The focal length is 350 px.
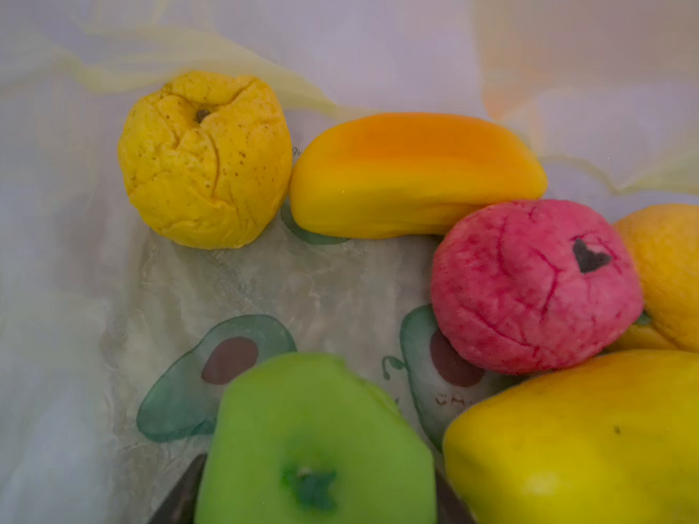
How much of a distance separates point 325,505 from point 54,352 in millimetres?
128

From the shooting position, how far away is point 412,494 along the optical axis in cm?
7.3

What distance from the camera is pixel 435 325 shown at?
0.174 metres

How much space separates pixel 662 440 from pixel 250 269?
0.502 feet

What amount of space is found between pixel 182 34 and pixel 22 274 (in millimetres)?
194

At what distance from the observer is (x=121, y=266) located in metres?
0.151

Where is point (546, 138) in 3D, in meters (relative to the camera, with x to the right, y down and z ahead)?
(0.136, -0.080, 0.269)

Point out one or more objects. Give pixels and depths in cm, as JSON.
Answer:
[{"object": "green apple", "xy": [318, 443], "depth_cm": 7.5}]

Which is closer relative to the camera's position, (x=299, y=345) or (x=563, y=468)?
(x=563, y=468)

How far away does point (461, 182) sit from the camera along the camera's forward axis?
0.522 ft

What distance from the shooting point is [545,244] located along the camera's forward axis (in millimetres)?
132

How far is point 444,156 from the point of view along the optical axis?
0.160m

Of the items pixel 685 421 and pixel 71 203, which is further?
pixel 71 203

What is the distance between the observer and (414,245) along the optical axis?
0.637 ft

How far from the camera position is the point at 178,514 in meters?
0.066

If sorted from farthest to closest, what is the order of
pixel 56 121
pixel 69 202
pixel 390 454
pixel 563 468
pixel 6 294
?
pixel 56 121, pixel 69 202, pixel 6 294, pixel 563 468, pixel 390 454

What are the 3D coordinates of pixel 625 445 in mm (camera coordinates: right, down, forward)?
(77, 49, 110)

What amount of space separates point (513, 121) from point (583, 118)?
0.200ft
